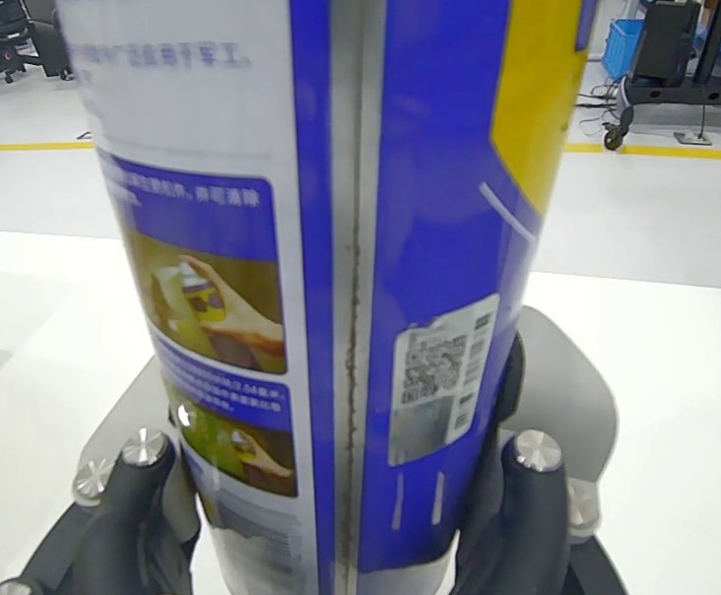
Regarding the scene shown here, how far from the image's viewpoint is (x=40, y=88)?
3.448m

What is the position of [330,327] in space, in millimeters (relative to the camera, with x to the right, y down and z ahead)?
(-5, 4, 62)

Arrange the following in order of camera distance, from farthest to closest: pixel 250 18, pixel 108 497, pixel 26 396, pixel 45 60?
pixel 45 60 > pixel 26 396 > pixel 108 497 > pixel 250 18

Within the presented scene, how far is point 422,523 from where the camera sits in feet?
0.271

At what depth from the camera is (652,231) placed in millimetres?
1467

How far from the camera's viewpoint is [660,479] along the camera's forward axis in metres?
0.219

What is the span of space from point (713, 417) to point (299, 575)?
0.248m

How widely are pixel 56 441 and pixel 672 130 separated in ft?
7.979

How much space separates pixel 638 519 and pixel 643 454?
3.5 cm

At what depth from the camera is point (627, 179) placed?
1.721 metres

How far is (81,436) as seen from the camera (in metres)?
0.247

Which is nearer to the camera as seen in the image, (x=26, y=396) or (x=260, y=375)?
(x=260, y=375)

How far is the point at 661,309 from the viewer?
0.303m

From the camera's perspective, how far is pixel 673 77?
6.182 ft

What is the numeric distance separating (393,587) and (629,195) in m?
1.824

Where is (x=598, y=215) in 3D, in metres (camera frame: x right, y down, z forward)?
(0.735, -0.256, 1.549)

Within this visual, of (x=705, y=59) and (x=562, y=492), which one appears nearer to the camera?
(x=562, y=492)

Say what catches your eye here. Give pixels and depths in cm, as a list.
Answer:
- spray can (339,170): 5.4 cm
